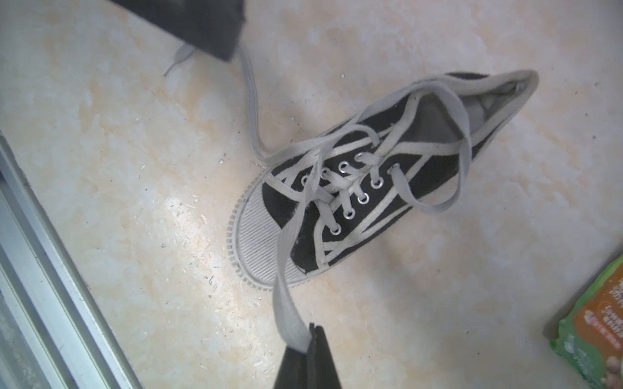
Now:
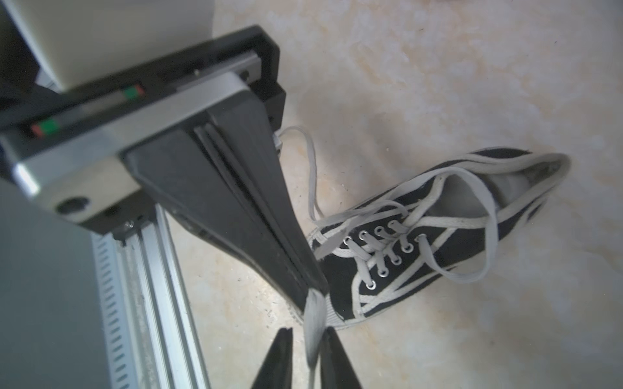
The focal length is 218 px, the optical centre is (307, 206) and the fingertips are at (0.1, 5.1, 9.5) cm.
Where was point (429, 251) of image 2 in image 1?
[404, 181]
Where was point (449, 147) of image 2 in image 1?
[406, 77]
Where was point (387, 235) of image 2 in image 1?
[354, 170]
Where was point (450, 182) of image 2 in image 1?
[421, 107]
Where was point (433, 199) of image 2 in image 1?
[407, 123]
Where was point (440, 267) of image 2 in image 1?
[414, 198]
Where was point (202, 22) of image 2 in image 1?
out of view
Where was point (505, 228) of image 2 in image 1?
[470, 156]
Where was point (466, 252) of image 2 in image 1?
[434, 183]
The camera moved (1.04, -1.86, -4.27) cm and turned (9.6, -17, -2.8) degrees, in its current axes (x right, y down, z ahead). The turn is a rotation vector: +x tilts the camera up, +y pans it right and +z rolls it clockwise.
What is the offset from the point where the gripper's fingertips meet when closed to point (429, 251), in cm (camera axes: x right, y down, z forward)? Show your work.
Match in image 1: (404, 181)
Lens distortion: small
Without the rotation = (404, 181) rotated by (-9.6, 17, 2.8) degrees = (496, 224)
Shift in x = 496 - 429 = 67 px
Pixels from centre = 496 - 307 = 189 px
Depth = (focal length * move right - pixels from centre * move ahead) / shift = (218 * 1.04 - 189 * (-4.27)) / 67 = (226.72 - (-807.03)) / 67 = 1033.75 / 67 = 15.4 cm
Right of the camera ≈ 8.6 cm
Down from the camera ≈ 2.9 cm
From the fingertips = (right, down, depth) - fingertips = (8.6, 2.9, 15.4) - (0.1, 5.1, 9.5) = (8.5, -2.2, 5.9) cm
Would the fingertips close on that exact spot? no
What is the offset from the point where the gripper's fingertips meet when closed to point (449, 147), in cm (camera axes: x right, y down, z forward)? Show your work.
Match in image 1: (406, 77)
Lens distortion: small
Without the rotation = (406, 77) rotated by (-9.6, 17, 2.8) degrees = (492, 109)
Shift in x = 492 - 449 = 43 px
Pixels from centre = 492 - 307 = 185 px
Depth = (focal length * move right - pixels from centre * move ahead) / shift = (218 * 1.04 - 185 * (-4.27)) / 43 = (226.72 - (-789.95)) / 43 = 1016.67 / 43 = 23.6 cm
Right of the camera ≈ 15.4 cm
Down from the camera ≈ -6.0 cm
From the fingertips = (right, down, depth) - fingertips = (15.4, -6.0, 23.6) - (0.1, 5.1, 9.5) = (15.3, -11.1, 14.1) cm
Would the fingertips close on that exact spot? no
